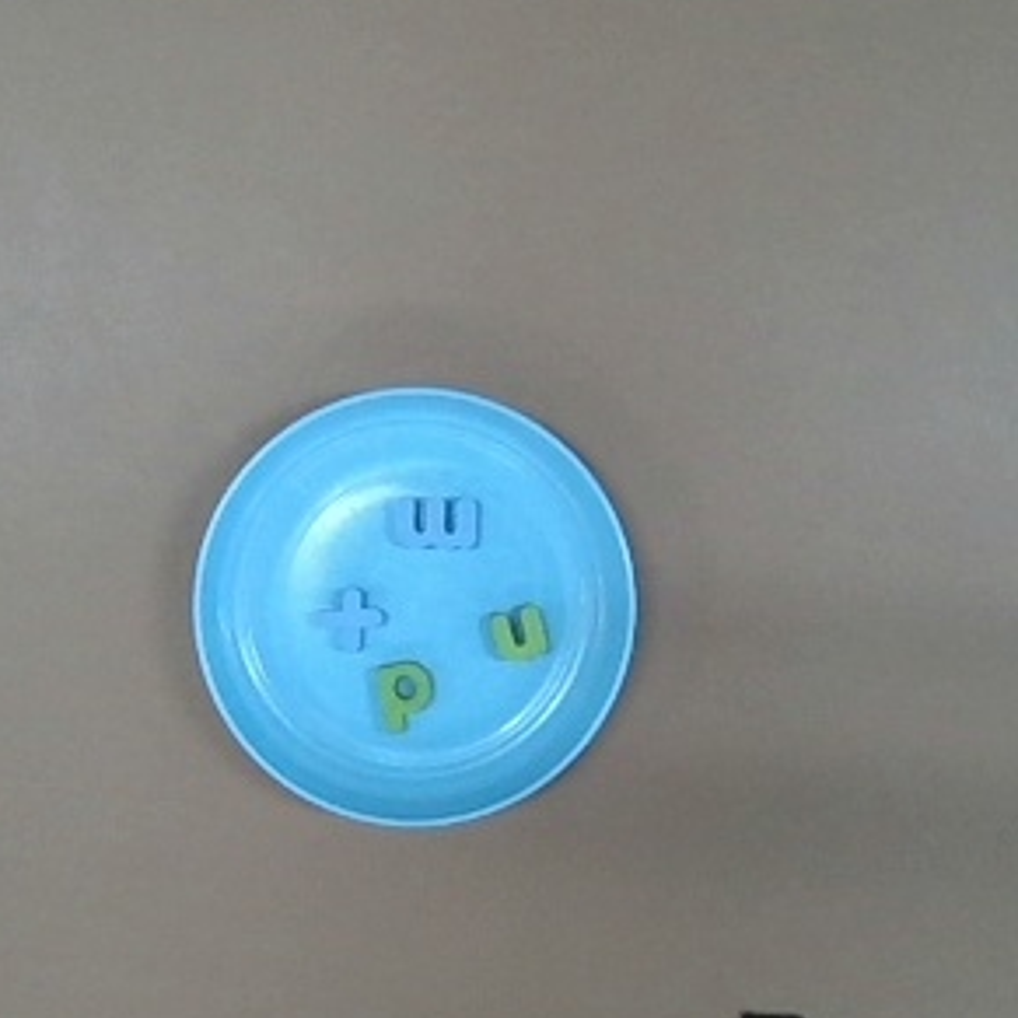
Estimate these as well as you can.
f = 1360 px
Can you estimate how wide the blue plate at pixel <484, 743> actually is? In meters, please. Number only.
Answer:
0.199
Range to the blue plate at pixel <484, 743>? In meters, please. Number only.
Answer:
0.638
